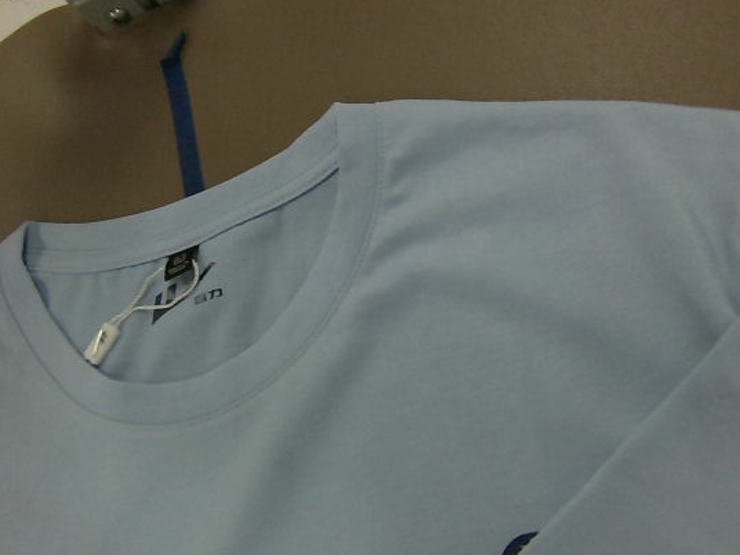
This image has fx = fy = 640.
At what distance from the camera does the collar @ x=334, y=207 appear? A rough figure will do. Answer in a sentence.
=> It's roughly 263 mm from the lens.
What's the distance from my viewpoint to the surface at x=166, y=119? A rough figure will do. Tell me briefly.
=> Depth: 302 mm.
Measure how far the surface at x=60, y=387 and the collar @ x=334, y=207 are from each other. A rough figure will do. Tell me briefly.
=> Straight line: 145 mm.
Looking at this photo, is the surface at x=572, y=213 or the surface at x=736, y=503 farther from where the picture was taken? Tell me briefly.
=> Probably the surface at x=572, y=213.
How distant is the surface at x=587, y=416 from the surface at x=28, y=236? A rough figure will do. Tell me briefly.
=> Straight line: 265 mm.
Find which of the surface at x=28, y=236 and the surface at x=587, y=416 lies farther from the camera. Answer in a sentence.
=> That would be the surface at x=28, y=236.
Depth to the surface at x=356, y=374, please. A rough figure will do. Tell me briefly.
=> Roughly 241 mm.
